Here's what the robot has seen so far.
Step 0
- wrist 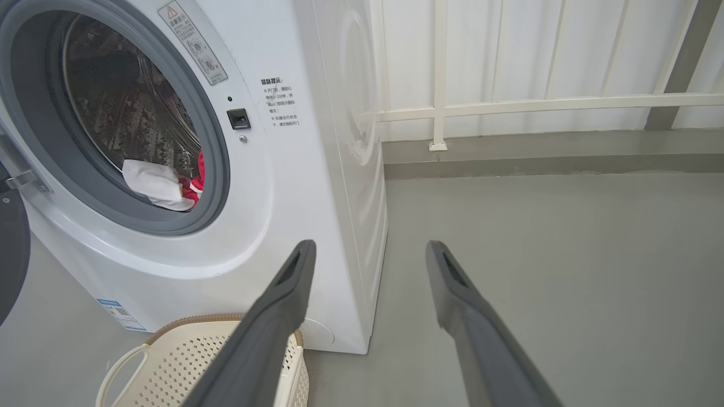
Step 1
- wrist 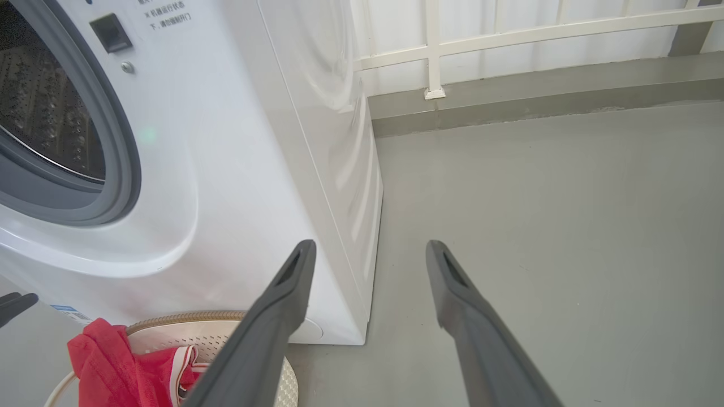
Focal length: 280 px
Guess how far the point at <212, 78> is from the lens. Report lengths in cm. Roughly 17.2 centimeters.
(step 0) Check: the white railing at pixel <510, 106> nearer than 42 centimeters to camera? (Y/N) N
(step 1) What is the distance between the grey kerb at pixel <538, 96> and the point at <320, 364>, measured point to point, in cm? Best guess: 94.2 centimeters.
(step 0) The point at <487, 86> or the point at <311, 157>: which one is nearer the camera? The point at <311, 157>, I think.
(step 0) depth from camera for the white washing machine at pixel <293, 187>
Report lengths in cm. Close to 31.1 centimeters.
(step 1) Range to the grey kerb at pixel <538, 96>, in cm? Approximately 82.0 centimeters.
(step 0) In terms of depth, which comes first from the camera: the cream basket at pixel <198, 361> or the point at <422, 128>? I'd say the cream basket at pixel <198, 361>.
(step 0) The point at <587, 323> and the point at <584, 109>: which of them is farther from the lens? The point at <584, 109> sits farther back.
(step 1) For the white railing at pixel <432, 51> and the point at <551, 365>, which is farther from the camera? The farther one is the white railing at pixel <432, 51>.
